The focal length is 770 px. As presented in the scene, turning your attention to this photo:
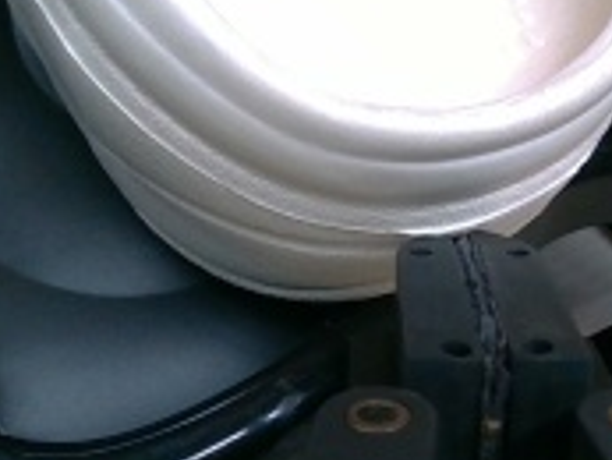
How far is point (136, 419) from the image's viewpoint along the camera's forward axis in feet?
0.390

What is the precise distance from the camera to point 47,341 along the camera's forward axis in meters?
0.126

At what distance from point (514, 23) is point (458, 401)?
72 millimetres

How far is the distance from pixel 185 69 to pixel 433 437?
49mm

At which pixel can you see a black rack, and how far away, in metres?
(90, 447), 0.115 metres

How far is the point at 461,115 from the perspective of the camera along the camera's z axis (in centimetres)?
9.3

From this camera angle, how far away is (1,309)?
0.419 ft

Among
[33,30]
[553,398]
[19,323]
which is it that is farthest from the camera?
[19,323]

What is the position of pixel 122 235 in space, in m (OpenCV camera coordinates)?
(-0.031, 0.001, 0.138)

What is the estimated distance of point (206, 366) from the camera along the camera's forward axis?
0.412 feet

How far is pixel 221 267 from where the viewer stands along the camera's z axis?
0.431ft

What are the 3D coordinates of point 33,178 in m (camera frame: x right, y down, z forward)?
(-0.047, -0.009, 0.140)

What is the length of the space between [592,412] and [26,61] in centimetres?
12.1

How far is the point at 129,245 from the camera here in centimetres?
13.8

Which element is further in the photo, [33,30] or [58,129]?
[58,129]

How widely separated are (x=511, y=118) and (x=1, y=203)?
88mm

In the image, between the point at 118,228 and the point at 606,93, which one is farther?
the point at 118,228

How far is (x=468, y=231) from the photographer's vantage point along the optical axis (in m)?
0.110
